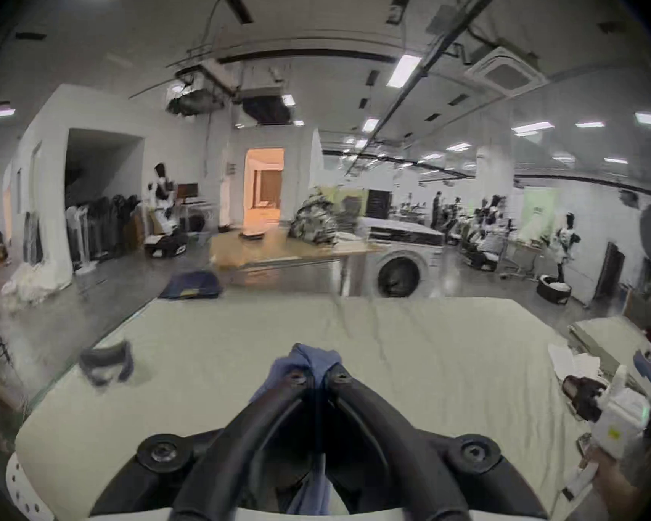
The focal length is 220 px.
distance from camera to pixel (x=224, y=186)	552.8 cm.
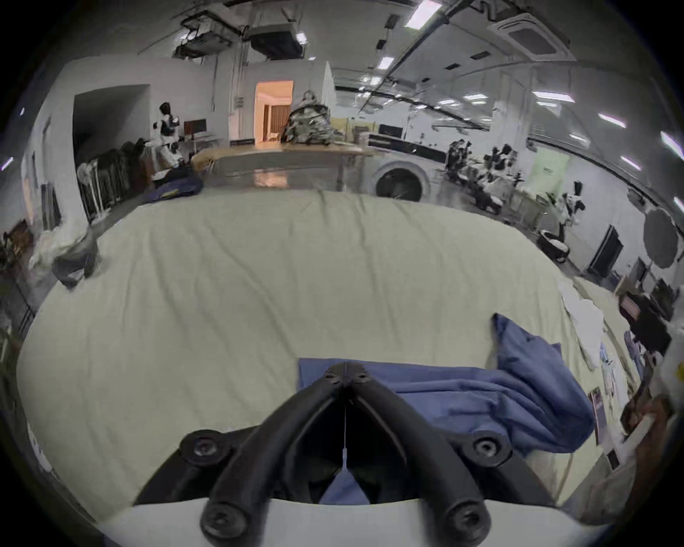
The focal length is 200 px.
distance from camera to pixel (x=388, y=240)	51.8 cm.
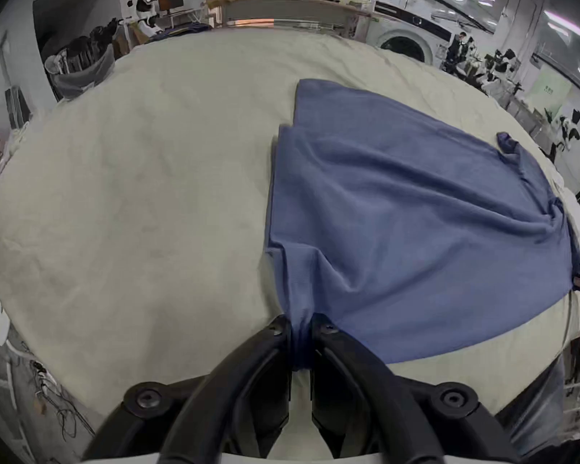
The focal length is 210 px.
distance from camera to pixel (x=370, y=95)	23.7 cm.
